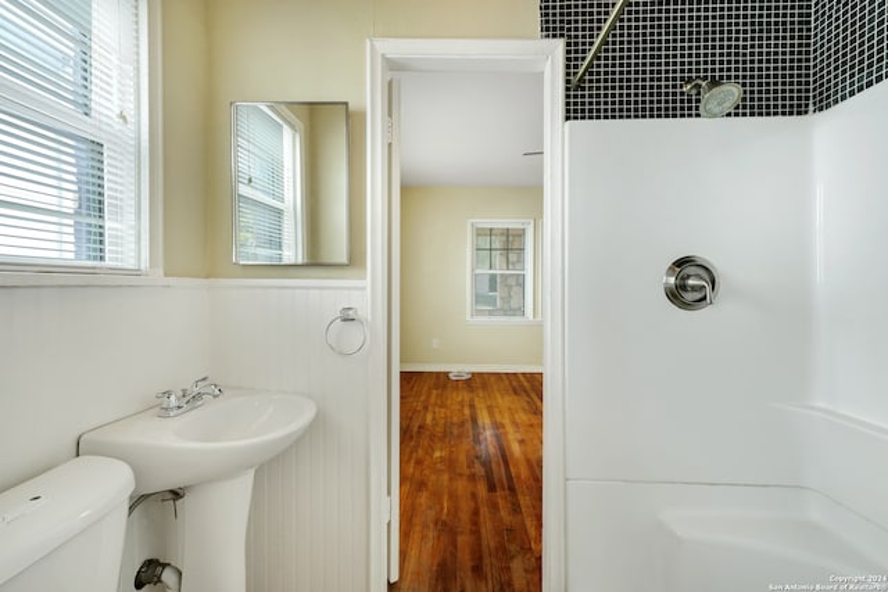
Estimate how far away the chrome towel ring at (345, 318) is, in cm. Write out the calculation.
Endpoints: (345, 306), (345, 356)
Physical size ≈ 18.4 cm
Apparent size = 356 - 306 = 50 px
Focal length ≈ 380 px
Distance = focal length · physical size / apparent size = 380 · 18.4 / 50 = 139.8 cm
